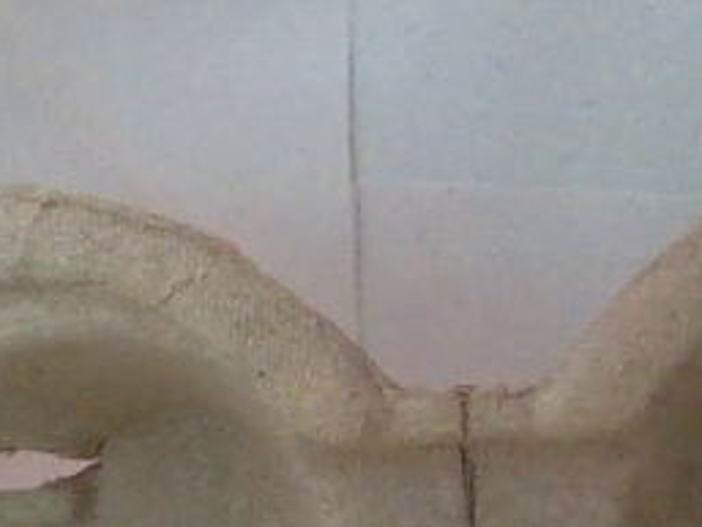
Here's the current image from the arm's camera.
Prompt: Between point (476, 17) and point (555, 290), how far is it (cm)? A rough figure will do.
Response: It's about 4cm.

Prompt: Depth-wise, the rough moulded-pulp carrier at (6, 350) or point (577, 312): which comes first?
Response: The rough moulded-pulp carrier at (6, 350), by the look of it.

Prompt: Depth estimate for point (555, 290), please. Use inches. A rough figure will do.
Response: Depth: 6in.

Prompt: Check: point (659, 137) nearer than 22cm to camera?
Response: yep

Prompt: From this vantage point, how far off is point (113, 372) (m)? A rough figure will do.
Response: It's about 0.10m away.

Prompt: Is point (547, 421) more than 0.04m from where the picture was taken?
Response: yep

